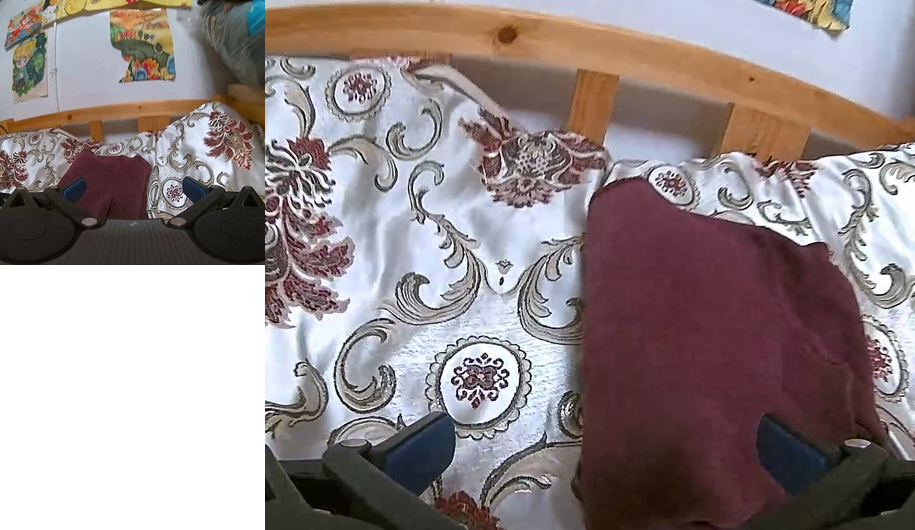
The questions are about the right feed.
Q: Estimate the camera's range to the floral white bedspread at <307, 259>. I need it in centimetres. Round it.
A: 29 centimeters
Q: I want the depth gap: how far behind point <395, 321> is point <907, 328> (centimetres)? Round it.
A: 6 centimeters
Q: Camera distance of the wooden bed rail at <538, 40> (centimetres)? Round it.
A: 46 centimeters
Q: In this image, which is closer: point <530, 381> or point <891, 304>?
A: Point <530, 381>
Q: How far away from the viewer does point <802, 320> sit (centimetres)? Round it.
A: 31 centimeters
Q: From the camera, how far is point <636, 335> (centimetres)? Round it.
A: 28 centimeters
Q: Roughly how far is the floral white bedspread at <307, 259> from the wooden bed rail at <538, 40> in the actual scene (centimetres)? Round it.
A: 33 centimeters
